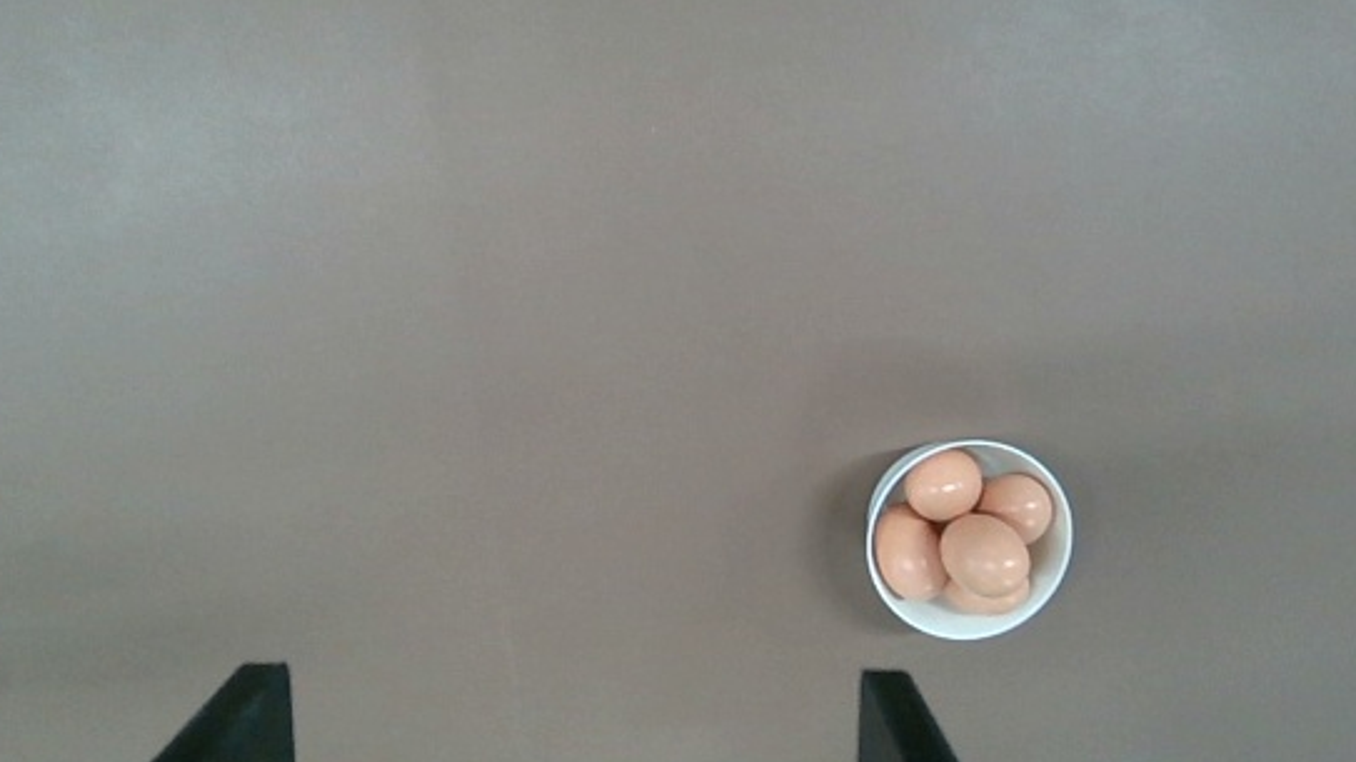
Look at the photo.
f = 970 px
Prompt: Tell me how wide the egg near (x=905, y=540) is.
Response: 34mm

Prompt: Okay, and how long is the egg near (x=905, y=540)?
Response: 55mm

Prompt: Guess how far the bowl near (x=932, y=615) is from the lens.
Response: 564mm

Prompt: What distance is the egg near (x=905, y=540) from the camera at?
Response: 557mm

